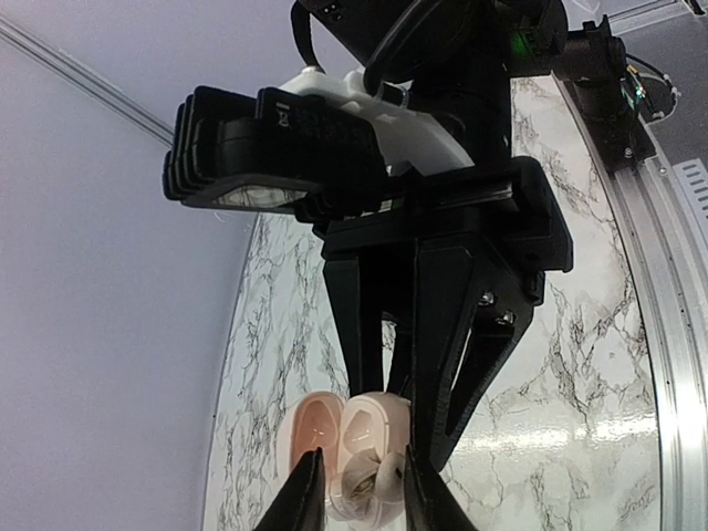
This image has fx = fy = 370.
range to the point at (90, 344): 0.536 m
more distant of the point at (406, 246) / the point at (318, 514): the point at (406, 246)
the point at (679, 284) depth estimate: 0.266 m
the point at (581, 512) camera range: 0.245 m
